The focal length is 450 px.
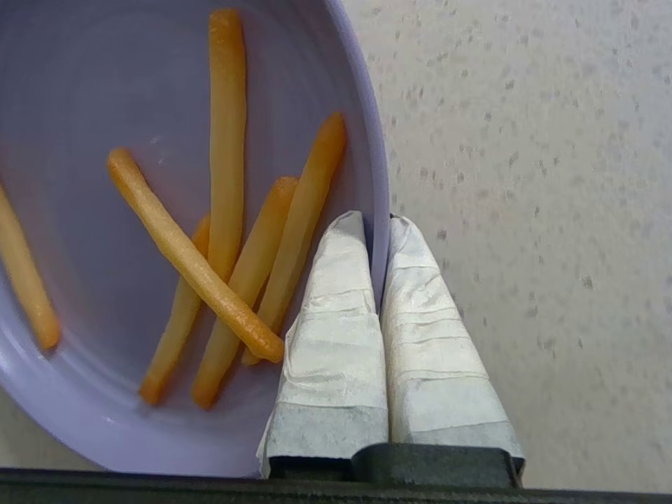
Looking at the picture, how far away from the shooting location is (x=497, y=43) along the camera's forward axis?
0.165 m

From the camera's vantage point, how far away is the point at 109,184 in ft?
0.596

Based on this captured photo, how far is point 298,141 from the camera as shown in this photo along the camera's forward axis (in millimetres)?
154

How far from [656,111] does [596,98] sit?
22mm

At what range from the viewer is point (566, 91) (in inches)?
6.50

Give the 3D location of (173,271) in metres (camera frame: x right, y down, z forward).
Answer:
(-0.066, 0.008, 0.181)

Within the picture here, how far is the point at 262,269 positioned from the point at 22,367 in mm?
113

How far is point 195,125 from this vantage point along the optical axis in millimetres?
169

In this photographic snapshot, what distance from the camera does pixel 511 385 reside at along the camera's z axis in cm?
17.6

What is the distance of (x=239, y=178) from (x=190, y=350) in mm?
72

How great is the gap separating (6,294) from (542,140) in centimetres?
22.6

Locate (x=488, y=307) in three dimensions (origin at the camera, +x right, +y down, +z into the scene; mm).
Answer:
(58, 21, 174)

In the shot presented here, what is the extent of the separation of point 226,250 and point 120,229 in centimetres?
5.3

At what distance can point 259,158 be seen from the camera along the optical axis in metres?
0.163

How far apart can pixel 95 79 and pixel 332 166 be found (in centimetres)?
10.7

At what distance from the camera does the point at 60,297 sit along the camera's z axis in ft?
0.628

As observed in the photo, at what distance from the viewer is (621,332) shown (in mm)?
172

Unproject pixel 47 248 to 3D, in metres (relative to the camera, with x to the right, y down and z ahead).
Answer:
(-0.124, -0.002, 0.190)
